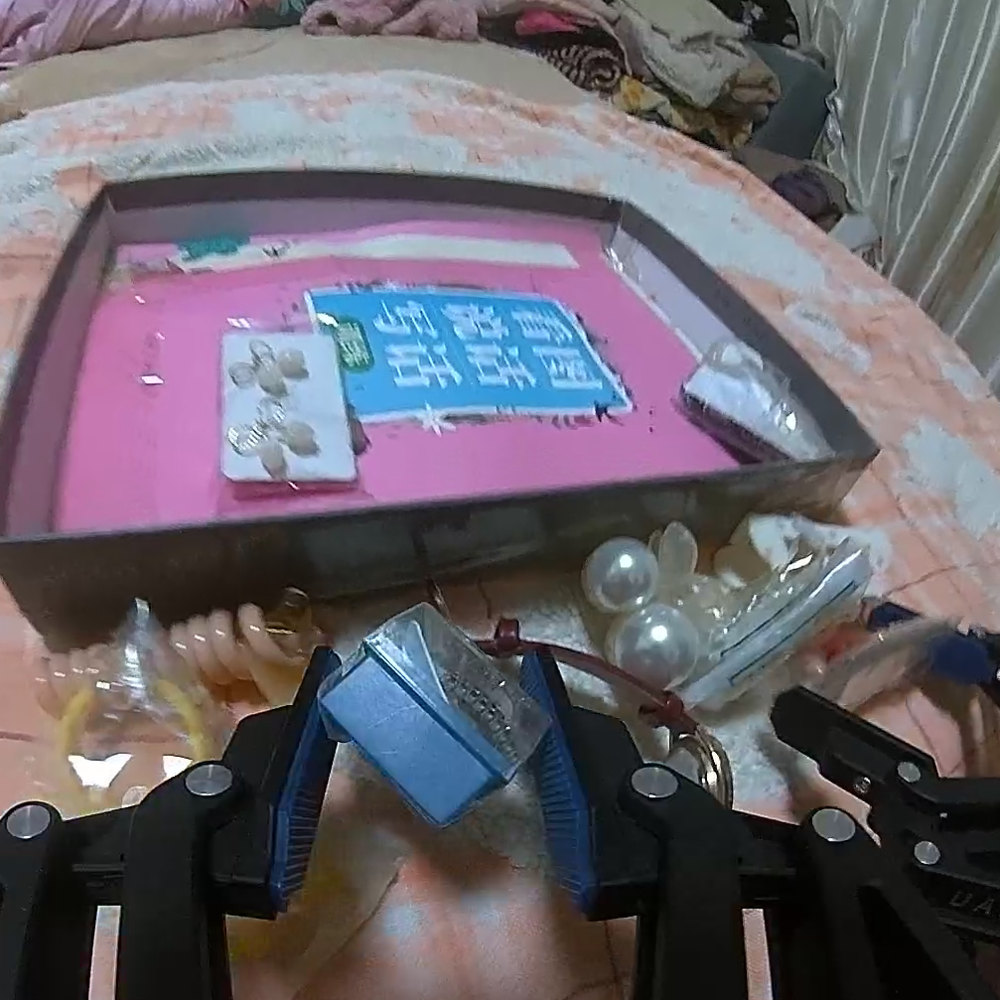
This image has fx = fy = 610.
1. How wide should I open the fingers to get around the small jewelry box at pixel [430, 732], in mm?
I'd estimate 30 mm.
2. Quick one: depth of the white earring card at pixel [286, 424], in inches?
Roughly 7.2 in from the viewpoint.
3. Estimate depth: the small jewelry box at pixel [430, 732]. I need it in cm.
About 8.5 cm from the camera.
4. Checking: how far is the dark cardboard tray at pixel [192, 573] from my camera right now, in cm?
Looks like 13.0 cm.
